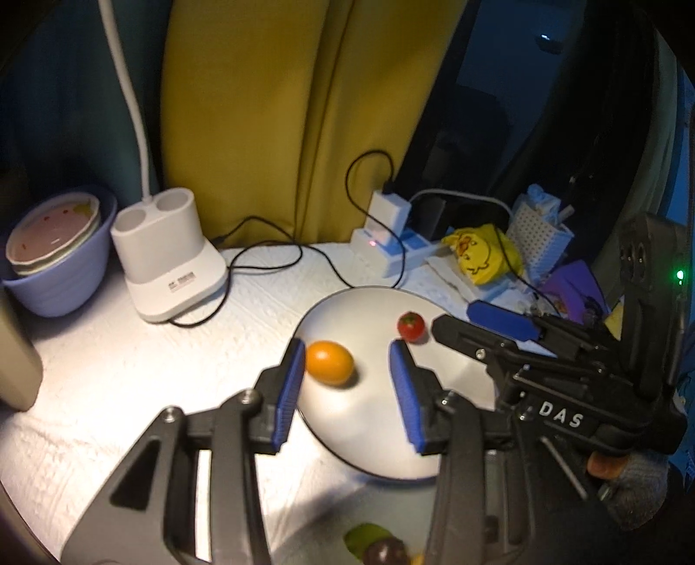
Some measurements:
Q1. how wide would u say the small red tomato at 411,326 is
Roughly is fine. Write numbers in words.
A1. twenty-five millimetres

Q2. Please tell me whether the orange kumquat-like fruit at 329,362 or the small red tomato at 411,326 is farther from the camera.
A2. the small red tomato

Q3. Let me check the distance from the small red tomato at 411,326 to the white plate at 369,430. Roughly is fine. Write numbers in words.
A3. ninety-four millimetres

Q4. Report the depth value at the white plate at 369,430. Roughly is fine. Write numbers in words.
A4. one hundred sixty-eight millimetres

